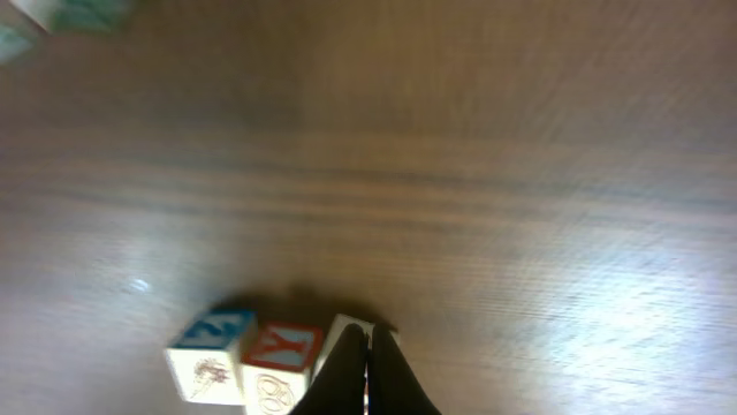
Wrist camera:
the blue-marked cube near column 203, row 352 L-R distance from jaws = Left 0.074 meters
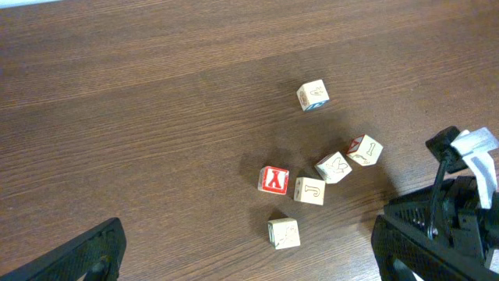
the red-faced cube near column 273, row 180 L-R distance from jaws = Right 0.028 meters
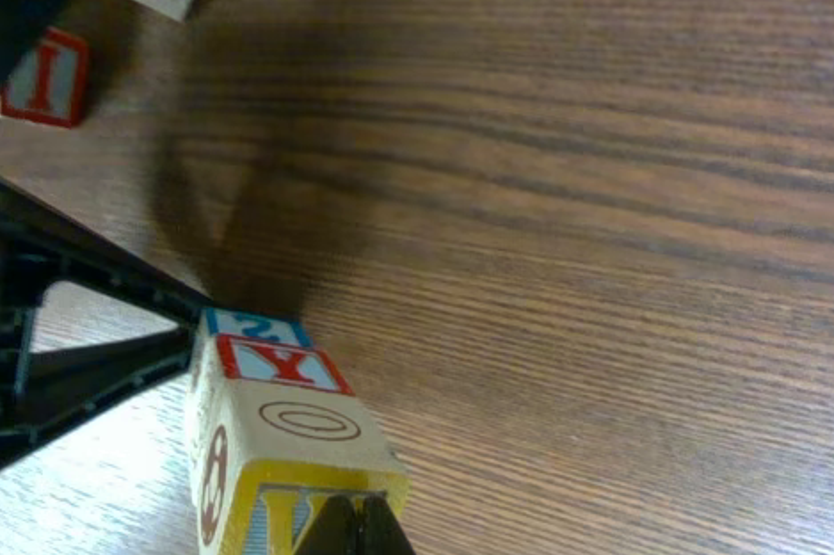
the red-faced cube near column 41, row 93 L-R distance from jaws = Left 0.100 meters
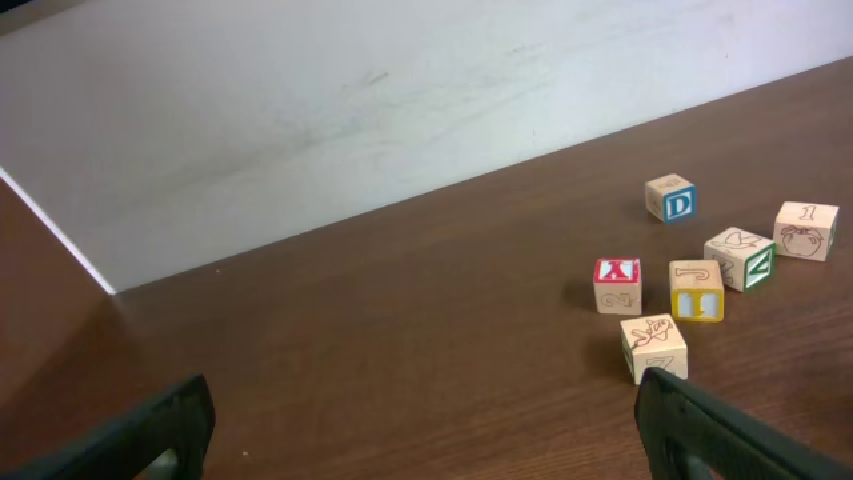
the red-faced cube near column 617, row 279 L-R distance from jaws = Right 0.138 meters
